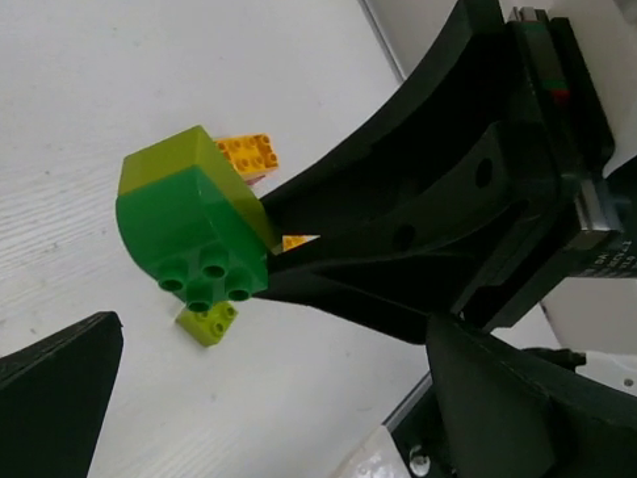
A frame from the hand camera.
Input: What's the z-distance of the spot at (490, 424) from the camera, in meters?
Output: That's 0.104 m.
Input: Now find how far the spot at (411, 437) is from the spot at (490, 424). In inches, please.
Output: Close to 16.5 in.
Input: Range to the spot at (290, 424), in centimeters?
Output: It's roughly 40.6 cm from the lens.
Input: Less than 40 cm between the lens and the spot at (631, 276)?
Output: Yes
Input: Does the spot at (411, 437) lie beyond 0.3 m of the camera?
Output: Yes
